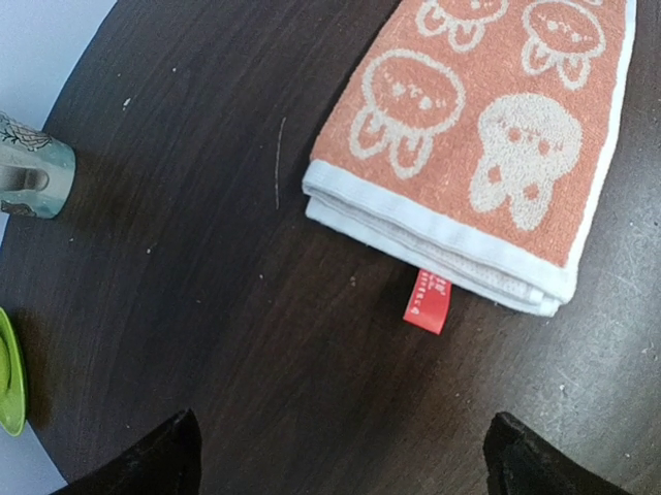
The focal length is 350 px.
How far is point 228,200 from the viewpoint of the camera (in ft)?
0.631

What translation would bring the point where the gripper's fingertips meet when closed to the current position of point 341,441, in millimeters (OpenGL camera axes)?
(0, -40, -66)

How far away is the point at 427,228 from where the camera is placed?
0.462 ft

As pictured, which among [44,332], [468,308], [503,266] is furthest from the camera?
[44,332]

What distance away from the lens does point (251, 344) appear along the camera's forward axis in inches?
7.01

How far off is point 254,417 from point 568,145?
0.686 ft

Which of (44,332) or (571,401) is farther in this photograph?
(44,332)

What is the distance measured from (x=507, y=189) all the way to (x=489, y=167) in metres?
0.012

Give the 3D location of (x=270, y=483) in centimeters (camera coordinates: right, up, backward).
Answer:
(-3.9, -12.8, -16.6)

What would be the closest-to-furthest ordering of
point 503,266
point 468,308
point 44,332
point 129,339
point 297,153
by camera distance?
point 503,266 → point 468,308 → point 297,153 → point 129,339 → point 44,332

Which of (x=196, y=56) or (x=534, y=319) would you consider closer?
(x=534, y=319)

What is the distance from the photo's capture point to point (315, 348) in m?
0.168

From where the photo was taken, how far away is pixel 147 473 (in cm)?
6.3

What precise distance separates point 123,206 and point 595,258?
0.971 feet

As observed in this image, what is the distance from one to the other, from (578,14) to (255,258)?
234mm

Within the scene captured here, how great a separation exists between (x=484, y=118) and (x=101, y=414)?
322 millimetres

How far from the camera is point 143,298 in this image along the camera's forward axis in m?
0.205

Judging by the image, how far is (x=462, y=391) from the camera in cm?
14.6

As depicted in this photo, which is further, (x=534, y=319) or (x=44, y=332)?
(x=44, y=332)

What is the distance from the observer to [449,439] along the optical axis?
144 mm

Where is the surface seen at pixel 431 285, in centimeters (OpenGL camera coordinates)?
(3.8, -1.1, -14.2)

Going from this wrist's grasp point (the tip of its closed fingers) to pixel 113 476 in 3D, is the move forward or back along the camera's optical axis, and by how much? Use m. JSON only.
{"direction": "back", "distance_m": 0.039}

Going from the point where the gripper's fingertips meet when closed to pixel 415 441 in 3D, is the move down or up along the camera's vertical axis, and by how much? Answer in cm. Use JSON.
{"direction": "down", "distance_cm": 3.6}

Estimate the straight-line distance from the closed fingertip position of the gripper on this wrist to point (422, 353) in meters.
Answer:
0.071

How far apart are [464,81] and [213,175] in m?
0.151

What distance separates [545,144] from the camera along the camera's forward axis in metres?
0.132

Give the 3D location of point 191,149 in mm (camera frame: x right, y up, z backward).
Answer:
(-97, 71, -207)
